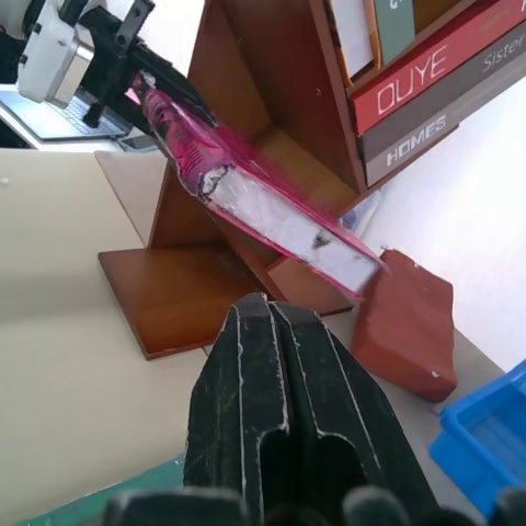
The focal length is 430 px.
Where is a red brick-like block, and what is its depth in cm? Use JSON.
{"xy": [404, 328], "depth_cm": 52.2}
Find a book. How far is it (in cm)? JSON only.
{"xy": [490, 19], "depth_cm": 29.9}
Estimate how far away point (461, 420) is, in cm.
43.1
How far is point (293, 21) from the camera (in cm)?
27.0
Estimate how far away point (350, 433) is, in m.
0.059
